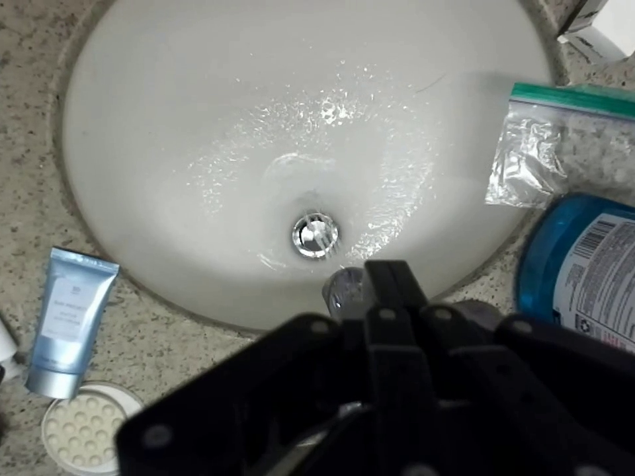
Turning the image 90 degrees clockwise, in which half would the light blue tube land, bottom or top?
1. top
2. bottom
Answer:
1. top
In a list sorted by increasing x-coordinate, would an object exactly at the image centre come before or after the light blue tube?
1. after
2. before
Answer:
1. after
